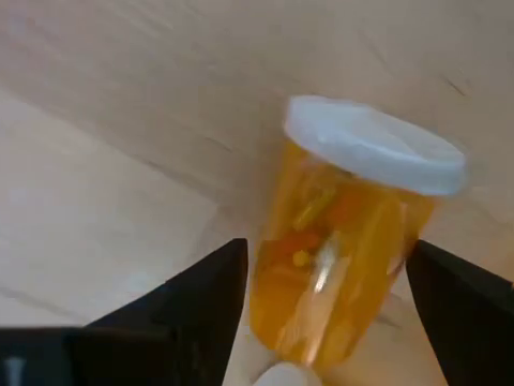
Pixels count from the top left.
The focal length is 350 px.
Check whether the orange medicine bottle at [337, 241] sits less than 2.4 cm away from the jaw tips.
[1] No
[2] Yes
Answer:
2
